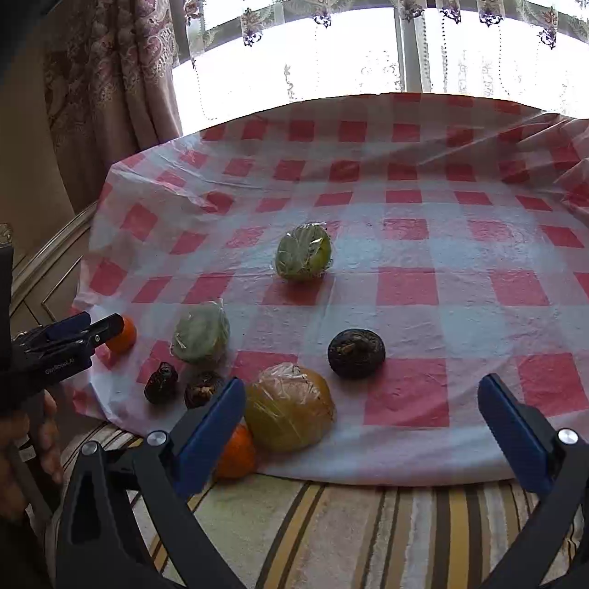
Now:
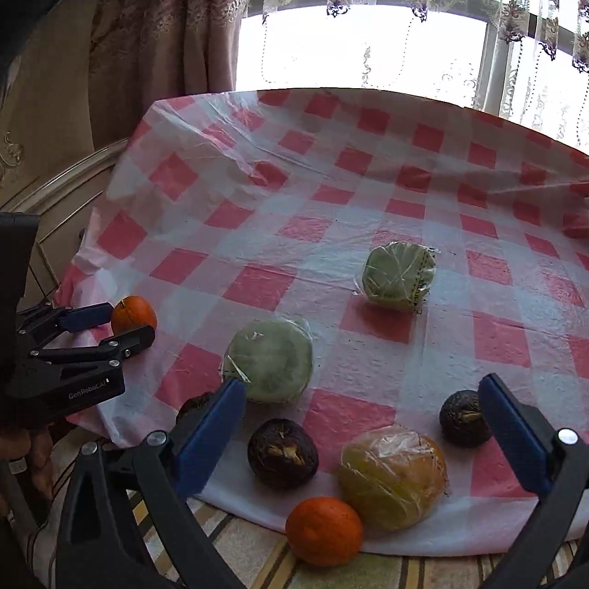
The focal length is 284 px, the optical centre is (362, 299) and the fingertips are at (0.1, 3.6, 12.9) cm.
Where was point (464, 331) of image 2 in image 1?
[367, 286]
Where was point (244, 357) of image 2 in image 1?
[183, 333]
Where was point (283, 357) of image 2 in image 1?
[205, 325]
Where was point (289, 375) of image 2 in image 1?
[207, 336]
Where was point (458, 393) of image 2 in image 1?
[342, 332]
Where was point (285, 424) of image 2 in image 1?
[210, 374]
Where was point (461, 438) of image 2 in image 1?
[343, 369]
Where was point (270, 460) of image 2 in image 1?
[195, 398]
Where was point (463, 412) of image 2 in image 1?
[342, 346]
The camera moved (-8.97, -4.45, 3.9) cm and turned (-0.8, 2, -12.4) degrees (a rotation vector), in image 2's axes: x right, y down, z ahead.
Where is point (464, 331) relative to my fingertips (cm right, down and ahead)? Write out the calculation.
In image 1: (367, 286)
Lens distortion: small
Corrected for the turn = (367, 286) rotated by (0.8, -2, 12.4) degrees = (360, 282)
Parallax in x = 360 - 464 = -104 px
Pixels from centre = 360 - 362 = -2 px
Depth = (focal length * move right - pixels from centre * move ahead) / parallax = (284 * (-8.97) - (-2) * 3.9) / (-104) = (-2547.48 - (-7.8)) / (-104) = -2539.68 / (-104) = 24.4 cm
Right of the camera ~ 9.2 cm
Down from the camera ~ 3.0 cm
Offset = (right, down, depth) - fingertips = (9.2, 3.0, 24.4) - (0.1, 3.6, 12.9) = (9.1, -0.6, 11.5) cm
Is that point where the fingertips would close? no
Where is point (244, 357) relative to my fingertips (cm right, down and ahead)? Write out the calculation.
In image 1: (183, 333)
Lens distortion: too large to triangulate
Depth by eye ~ 16.3 cm
Right of the camera ~ -7.4 cm
Down from the camera ~ 3.6 cm
Offset = (right, down, depth) - fingertips = (-7.4, 3.6, 16.3) - (0.1, 3.6, 12.9) = (-7.5, 0.0, 3.4) cm
Is that point where the fingertips would close? no
